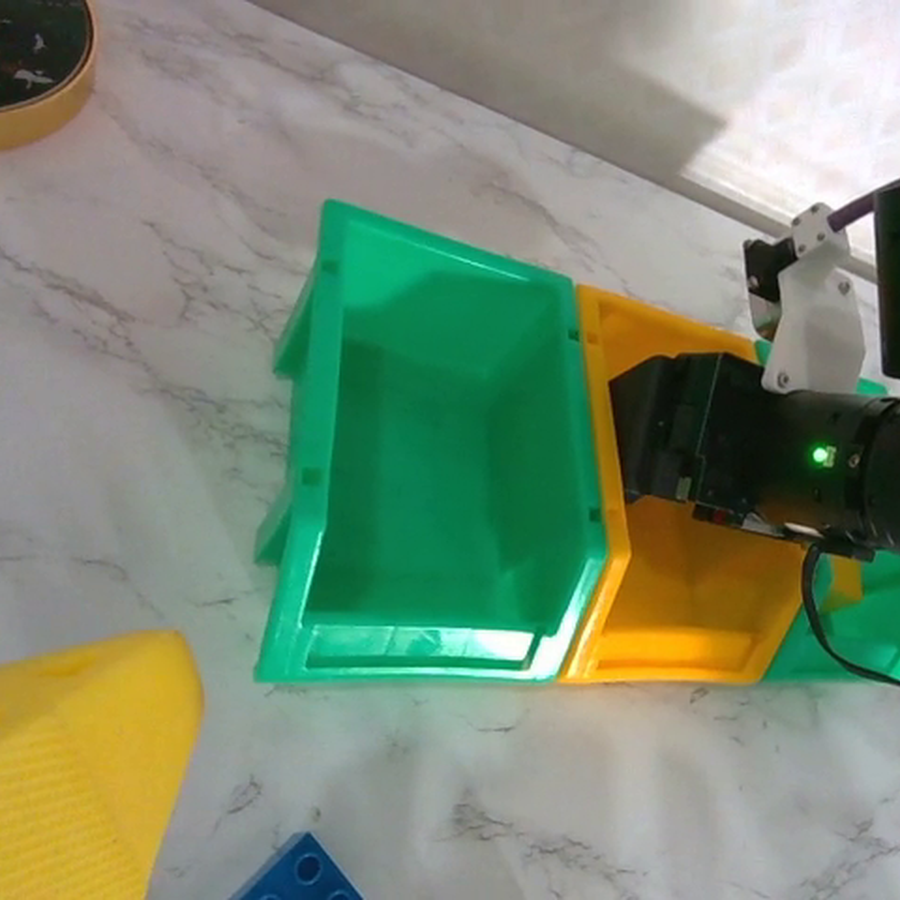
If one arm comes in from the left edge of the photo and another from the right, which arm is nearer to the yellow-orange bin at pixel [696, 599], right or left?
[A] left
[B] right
B
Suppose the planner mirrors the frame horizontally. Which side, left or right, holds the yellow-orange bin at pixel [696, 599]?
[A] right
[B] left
B
